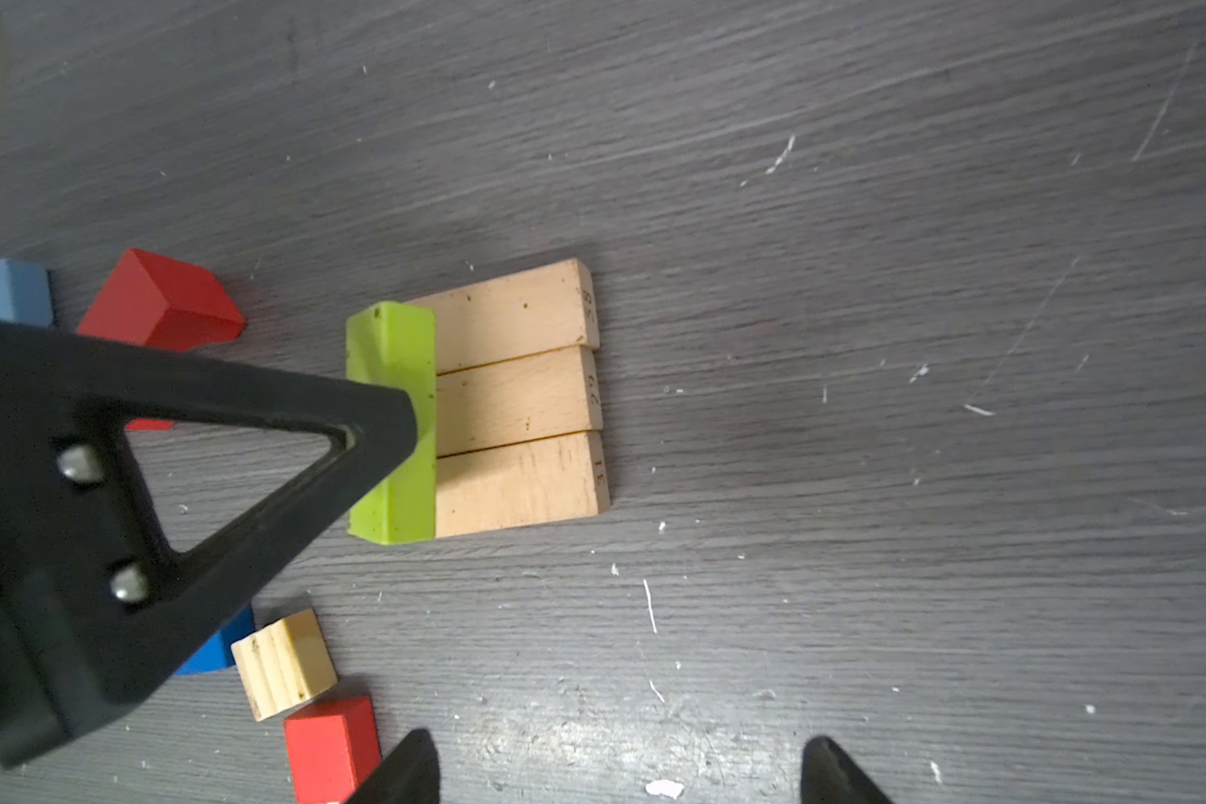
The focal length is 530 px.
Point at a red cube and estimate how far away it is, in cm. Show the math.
Location: (329, 732)
Opposite edges: (289, 759), (379, 744)
Span in the image = √((379 − 289)² + (759 − 744)²) = 91 px
Actual span ≈ 3.3 cm
Distance from the camera = focal length × actual span ÷ span in the image = 530 × 3.3 ÷ 91 = 19.2 cm
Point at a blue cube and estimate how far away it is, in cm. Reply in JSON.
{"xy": [9, 284], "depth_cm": 22.6}
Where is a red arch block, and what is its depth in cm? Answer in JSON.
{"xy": [166, 306], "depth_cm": 18.3}
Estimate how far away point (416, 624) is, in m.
0.198
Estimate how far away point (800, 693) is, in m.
0.161
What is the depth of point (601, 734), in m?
0.179
